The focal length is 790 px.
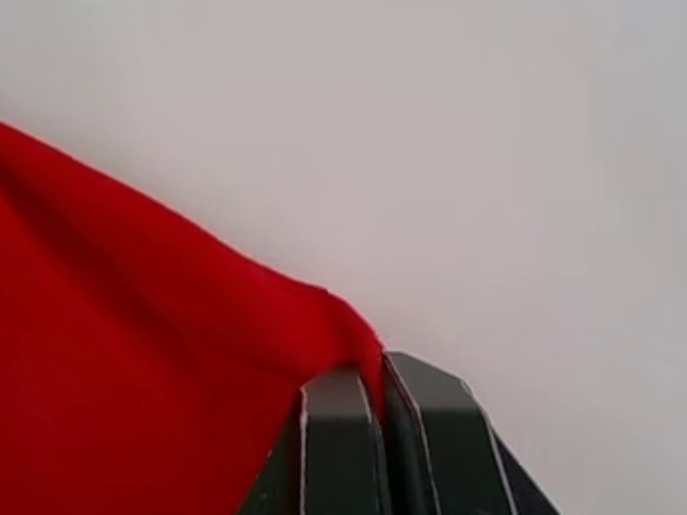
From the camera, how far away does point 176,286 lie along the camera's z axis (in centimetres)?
10.8

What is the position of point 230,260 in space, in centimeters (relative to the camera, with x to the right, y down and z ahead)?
(-1.6, 0.1, 10.8)

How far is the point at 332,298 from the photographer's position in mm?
104

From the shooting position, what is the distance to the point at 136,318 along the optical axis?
0.361ft

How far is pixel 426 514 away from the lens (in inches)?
2.53

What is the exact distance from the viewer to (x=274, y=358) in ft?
0.33

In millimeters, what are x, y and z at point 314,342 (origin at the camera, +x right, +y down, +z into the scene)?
(-4, 11, 99)

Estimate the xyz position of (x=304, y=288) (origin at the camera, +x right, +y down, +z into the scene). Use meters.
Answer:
(-0.005, 0.004, 0.107)

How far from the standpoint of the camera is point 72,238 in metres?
0.11

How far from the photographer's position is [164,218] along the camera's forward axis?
0.11 metres

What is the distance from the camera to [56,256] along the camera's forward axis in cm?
11.4

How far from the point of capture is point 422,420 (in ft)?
0.24
